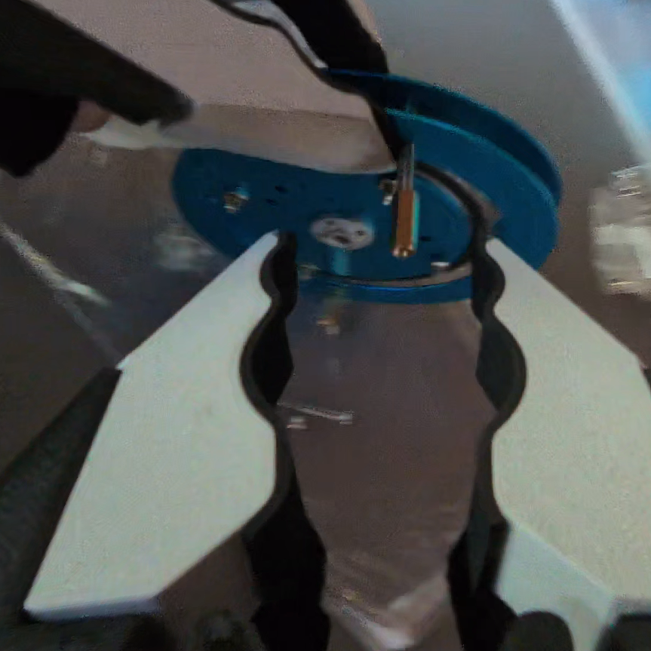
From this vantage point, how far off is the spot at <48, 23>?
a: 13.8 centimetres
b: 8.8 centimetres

b

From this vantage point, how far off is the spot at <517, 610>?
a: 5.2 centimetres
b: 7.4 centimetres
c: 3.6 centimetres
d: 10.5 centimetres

b

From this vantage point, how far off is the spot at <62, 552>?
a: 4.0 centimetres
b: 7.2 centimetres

b

